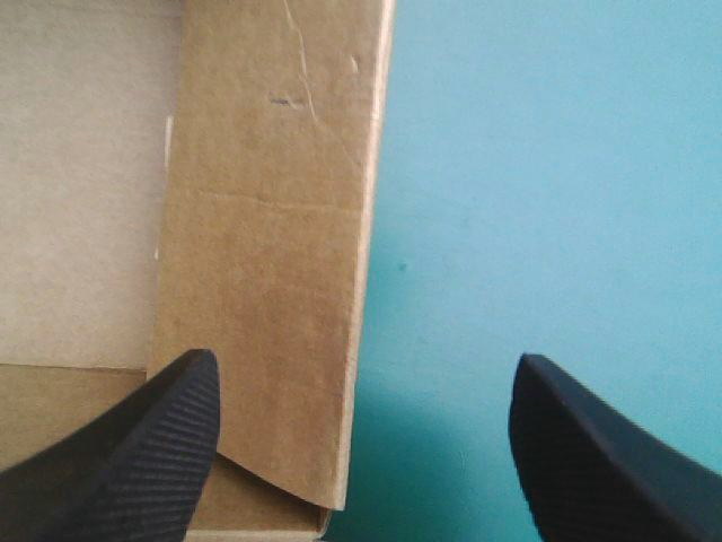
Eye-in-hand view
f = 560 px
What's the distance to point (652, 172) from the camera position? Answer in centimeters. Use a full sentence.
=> The camera is separated from point (652, 172) by 27.1 centimeters.
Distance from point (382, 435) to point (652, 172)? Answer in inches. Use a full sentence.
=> The real-world distance between point (652, 172) and point (382, 435) is approximately 7.1 inches.
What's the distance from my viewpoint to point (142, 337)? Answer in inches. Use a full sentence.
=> The camera is separated from point (142, 337) by 10.1 inches.
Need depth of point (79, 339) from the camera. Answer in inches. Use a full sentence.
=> Point (79, 339) has a depth from the camera of 10.0 inches.
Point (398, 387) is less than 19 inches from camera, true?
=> Yep.
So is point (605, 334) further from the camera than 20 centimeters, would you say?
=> Yep.
